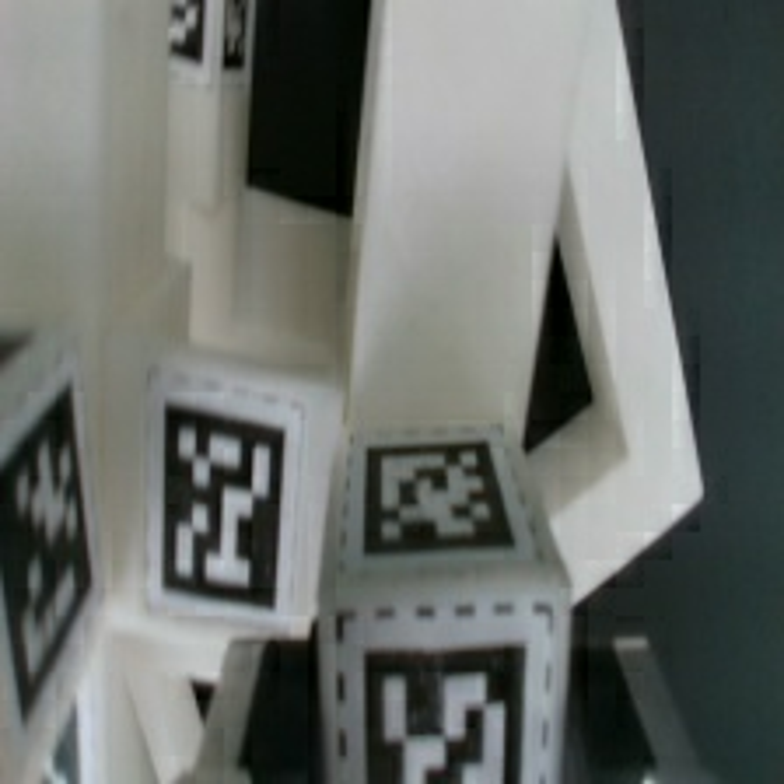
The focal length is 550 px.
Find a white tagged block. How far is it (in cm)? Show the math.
Position in the image: (446, 624)
Endpoints: (323, 605), (568, 605)
Size in pixels = 568 − 323 = 245 px
Real size ≈ 3.0 cm
Distance from the camera = focal length × real size / size in pixels = 550 × 3.0 / 245 = 6.7 cm
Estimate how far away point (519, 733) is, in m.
0.070
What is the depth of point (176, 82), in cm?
15.8
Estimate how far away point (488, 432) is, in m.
0.099
